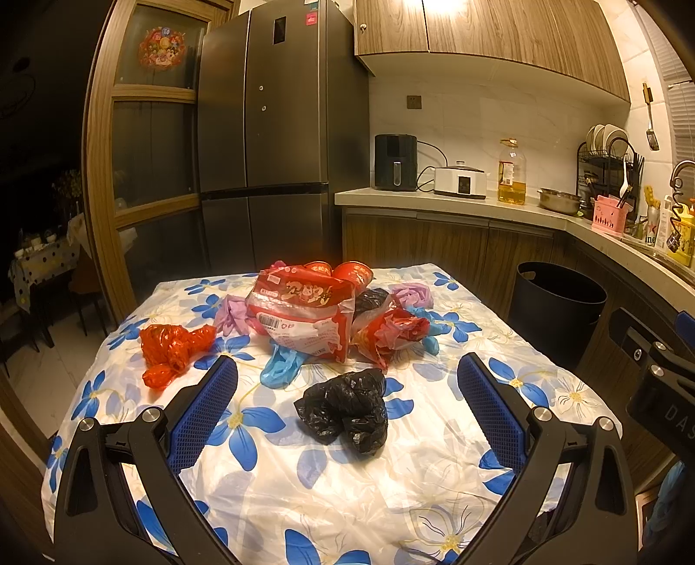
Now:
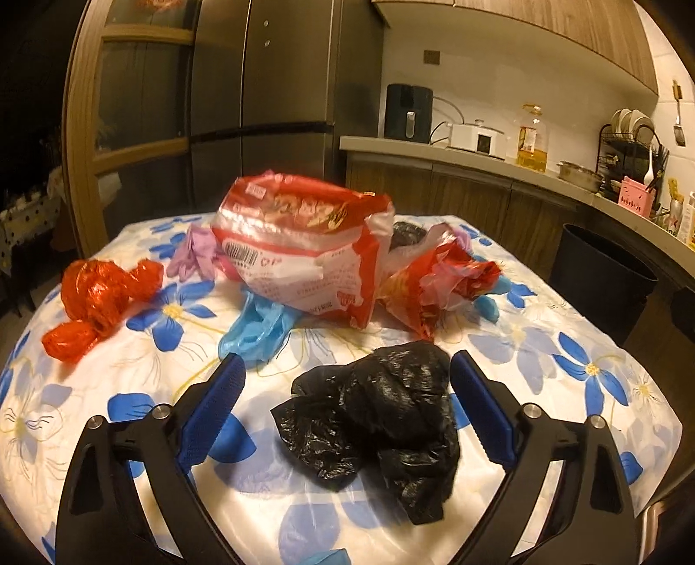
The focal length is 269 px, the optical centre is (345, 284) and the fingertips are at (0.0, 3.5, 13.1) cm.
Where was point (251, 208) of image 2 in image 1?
[272, 291]
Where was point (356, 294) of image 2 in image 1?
[338, 343]
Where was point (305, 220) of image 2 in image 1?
[306, 298]
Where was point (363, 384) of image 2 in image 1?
[334, 388]
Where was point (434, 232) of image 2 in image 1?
[387, 300]
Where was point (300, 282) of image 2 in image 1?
[306, 338]
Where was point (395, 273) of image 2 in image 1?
[360, 329]
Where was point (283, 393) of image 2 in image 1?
[298, 397]
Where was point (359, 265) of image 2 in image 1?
[338, 328]
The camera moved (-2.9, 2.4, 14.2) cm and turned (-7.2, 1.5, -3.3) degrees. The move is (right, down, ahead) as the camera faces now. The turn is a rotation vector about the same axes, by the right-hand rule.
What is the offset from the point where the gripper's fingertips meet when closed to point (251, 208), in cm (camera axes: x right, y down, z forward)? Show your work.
In image 1: (272, 291)
Lens distortion: too large to triangulate
Estimated depth: about 21.5 cm
Right of the camera: about -8.1 cm
Down from the camera: about -6.5 cm
Offset = (right, down, depth) - fingertips = (-8.1, -6.5, 21.5) - (0.0, 3.5, 13.1) = (-8.1, -10.0, 8.4) cm
Is that point where the fingertips would close? no
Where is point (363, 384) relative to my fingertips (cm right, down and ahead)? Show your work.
In image 1: (334, 388)
Lens distortion: too large to triangulate
Estimated depth: about 10.5 cm
Right of the camera: about 0.7 cm
Down from the camera: about 4.1 cm
Offset = (right, down, depth) - fingertips = (0.7, 4.1, 10.5) - (0.0, 3.5, 13.1) = (0.7, 0.6, -2.6) cm
Is that point where the fingertips would close? maybe
